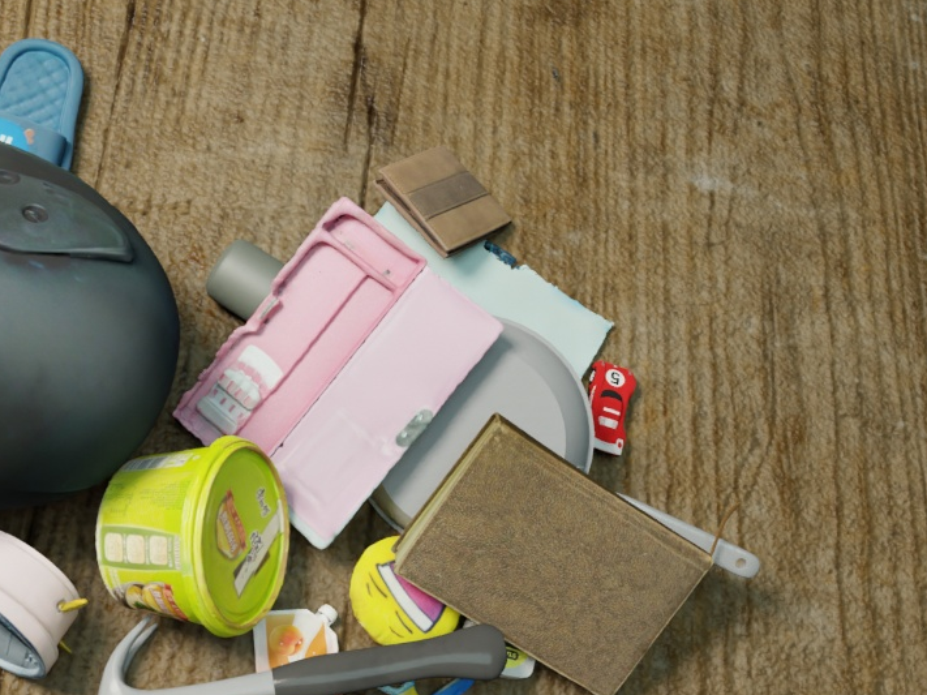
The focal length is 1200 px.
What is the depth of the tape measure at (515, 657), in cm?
97.3
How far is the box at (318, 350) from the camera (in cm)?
96.1
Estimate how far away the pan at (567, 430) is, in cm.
96.7
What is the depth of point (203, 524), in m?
0.846
